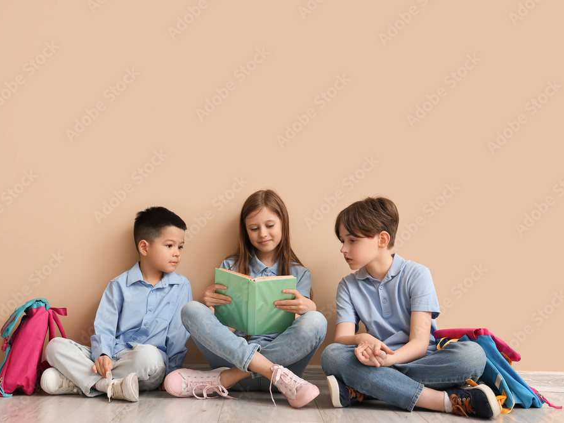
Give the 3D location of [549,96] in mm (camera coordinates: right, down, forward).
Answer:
(1311, -566, 2196)

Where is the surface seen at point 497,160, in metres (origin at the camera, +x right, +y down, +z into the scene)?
(1.05, -0.25, 2.18)

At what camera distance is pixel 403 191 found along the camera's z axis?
216cm

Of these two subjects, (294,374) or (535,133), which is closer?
(294,374)

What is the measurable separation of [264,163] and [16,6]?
4.77 feet

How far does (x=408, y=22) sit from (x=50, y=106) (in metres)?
1.82

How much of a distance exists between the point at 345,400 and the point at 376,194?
99 centimetres

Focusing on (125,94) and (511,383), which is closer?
(511,383)

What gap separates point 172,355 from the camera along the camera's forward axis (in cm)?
193

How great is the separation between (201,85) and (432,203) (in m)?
1.27

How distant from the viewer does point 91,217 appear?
6.94 ft

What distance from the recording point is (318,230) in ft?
7.04

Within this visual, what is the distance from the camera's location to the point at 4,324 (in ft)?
6.72

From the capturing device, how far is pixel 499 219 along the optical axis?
216cm

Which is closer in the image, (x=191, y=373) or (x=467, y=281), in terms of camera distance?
(x=191, y=373)

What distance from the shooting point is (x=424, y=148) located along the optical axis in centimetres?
218

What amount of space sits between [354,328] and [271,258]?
50cm

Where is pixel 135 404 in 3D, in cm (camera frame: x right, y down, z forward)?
(-52, 69, 156)

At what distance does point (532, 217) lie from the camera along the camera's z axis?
7.09ft

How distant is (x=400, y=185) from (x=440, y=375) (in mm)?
928

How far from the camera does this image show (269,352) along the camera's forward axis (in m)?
1.65
